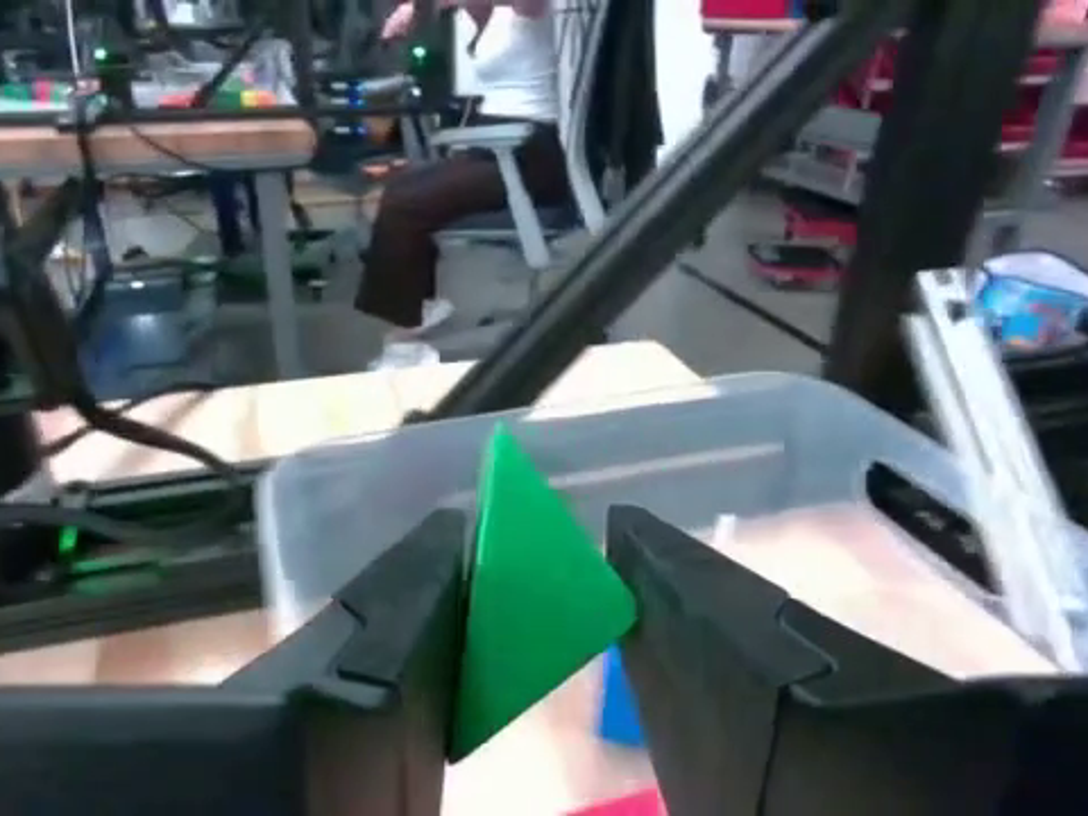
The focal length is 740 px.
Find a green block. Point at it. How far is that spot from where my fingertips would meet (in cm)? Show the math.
Where the fingertips would meet: pixel (532, 542), depth: about 11.0 cm
Green block: pixel (524, 576), depth: about 8.7 cm
Forward = object depth - fingertip depth = 8.7 - 11.0 = -2.3 cm
Right of the fingertips: about -0.3 cm
Down from the fingertips: about 0.0 cm
Total distance = sqrt(forward^2 + right^2 + down^2) = sqrt((-2.3)^2 + (-0.3)^2 + 0.0^2) = 2.3 cm
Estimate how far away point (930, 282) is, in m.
0.282
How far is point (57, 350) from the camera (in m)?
0.223
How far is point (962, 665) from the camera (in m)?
0.251
